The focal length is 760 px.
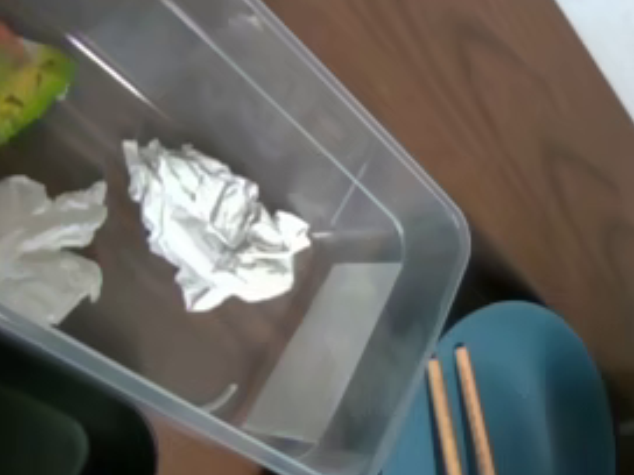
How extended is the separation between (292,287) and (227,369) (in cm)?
5.0

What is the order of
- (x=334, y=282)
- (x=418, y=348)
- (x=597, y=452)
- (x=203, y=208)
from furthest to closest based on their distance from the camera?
(x=597, y=452) → (x=334, y=282) → (x=203, y=208) → (x=418, y=348)

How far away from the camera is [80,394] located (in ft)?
1.04

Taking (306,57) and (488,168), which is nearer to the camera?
(306,57)

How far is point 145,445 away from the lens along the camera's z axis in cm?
31.7

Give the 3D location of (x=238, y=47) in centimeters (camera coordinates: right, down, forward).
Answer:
(-2.7, -7.0, 29.6)

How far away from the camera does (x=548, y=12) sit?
544 mm

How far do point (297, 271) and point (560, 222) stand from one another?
239mm

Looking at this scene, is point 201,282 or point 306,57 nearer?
point 306,57

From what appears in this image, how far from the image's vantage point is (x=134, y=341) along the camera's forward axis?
1.099 feet

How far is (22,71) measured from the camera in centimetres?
29.4

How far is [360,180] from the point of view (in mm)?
333

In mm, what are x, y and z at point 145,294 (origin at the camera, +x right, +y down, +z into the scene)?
(-69, 25, 339)

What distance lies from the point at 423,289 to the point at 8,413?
0.17 metres

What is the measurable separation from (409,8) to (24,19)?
0.722 ft

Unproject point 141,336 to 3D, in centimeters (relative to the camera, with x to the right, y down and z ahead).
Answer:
(-7.1, 4.2, 33.7)

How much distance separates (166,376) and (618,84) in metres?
0.43

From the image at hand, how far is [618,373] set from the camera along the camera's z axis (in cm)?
55.9

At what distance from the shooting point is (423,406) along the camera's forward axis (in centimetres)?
42.7

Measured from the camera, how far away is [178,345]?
1.141 feet

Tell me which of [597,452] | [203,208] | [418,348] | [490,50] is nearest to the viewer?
[418,348]

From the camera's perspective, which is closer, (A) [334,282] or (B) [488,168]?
(A) [334,282]

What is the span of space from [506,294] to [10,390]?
295mm
